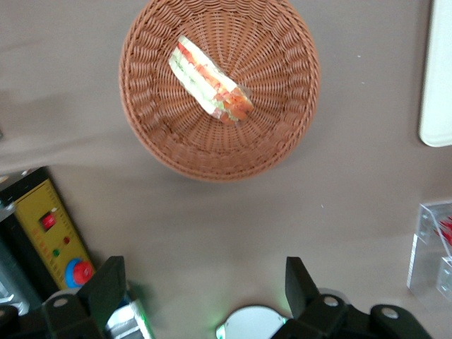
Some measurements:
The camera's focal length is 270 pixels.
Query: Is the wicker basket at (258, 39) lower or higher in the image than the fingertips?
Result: In the image, the wicker basket at (258, 39) appears higher than the fingertips.
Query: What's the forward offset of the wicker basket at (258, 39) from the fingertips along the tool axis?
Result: Still 0.287 m.
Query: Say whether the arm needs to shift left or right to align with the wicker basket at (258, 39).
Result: Right, no doubt.
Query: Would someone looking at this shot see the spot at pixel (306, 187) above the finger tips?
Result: Yes.
